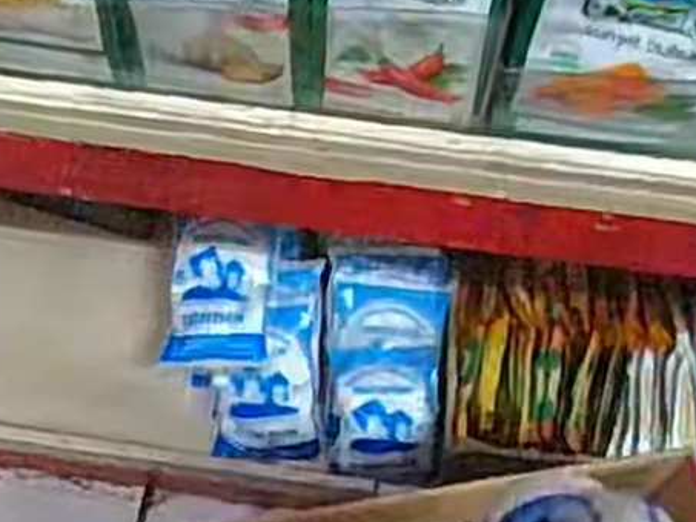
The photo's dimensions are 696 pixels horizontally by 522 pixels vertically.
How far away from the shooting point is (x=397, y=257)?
0.76 meters

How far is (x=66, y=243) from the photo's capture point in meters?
0.87

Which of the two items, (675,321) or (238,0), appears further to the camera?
(675,321)

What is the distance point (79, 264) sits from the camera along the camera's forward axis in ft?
2.80

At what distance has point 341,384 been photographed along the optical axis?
2.440ft

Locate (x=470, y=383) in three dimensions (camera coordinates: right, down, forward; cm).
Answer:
(8.0, 7.9, 71.7)

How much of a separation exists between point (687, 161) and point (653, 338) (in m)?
0.36

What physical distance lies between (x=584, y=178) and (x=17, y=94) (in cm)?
21.5

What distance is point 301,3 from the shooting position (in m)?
0.36

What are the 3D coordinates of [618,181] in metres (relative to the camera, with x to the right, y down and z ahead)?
(0.102, -0.030, 0.410)

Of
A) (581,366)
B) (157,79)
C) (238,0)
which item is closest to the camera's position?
(238,0)

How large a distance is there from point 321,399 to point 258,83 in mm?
401

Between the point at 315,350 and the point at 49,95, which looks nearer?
the point at 49,95

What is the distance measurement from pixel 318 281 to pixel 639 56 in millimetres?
428

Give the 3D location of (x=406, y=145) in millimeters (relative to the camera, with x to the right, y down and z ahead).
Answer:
(22, -44, 415)

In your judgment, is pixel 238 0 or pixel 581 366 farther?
pixel 581 366

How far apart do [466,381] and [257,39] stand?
39.1cm

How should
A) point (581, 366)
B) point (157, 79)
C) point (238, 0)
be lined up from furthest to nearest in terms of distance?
point (581, 366), point (157, 79), point (238, 0)

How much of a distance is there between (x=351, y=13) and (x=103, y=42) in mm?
91

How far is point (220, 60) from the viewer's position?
0.39 metres

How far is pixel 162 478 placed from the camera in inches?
32.24

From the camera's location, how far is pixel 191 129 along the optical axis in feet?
1.36

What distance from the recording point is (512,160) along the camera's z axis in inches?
16.17
